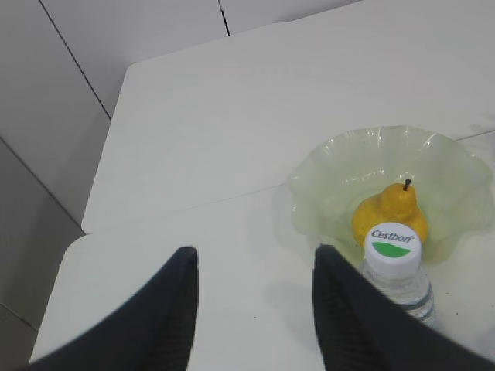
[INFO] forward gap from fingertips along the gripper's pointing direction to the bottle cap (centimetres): 9.6
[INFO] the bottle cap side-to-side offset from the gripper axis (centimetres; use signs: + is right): 8.3
